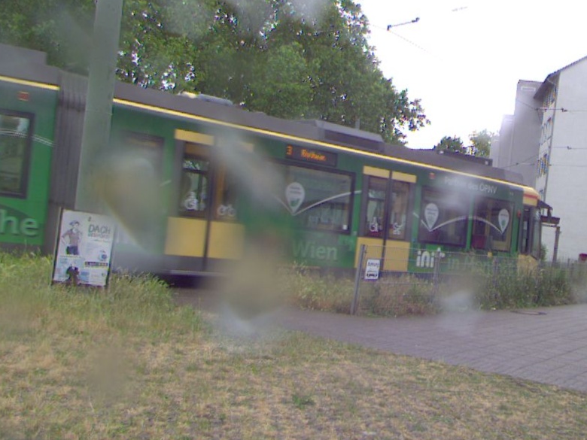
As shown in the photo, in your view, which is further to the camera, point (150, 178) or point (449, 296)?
point (449, 296)

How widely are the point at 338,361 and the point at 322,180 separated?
775 cm

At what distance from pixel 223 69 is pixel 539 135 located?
3155 cm

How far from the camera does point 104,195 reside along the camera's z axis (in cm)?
985

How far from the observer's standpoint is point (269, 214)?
14.2 metres

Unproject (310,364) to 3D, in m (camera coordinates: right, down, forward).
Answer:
(0.18, 1.41, 7.57)

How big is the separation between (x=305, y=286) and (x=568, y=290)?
958 centimetres

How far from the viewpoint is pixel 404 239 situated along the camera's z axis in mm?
16299

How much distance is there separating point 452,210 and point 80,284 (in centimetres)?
1330

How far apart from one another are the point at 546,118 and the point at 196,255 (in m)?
50.0

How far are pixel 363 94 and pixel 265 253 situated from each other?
33.2 meters

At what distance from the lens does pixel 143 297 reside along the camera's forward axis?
992 centimetres

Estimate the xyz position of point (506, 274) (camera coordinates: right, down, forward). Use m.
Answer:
(4.77, 1.19, 16.14)

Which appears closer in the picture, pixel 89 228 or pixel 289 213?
pixel 89 228

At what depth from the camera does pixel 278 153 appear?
14.4 meters

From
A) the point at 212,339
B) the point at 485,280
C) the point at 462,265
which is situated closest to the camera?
the point at 212,339

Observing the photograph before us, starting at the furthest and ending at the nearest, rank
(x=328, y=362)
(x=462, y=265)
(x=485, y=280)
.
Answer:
1. (x=462, y=265)
2. (x=485, y=280)
3. (x=328, y=362)

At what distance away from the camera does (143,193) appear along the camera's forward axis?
13386 mm

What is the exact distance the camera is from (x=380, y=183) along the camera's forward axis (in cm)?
1875

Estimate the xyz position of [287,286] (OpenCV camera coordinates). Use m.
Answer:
(-0.07, 1.11, 12.80)

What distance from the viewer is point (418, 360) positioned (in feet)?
26.8

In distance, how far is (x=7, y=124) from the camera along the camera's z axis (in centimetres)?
1207

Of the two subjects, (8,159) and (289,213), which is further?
(289,213)
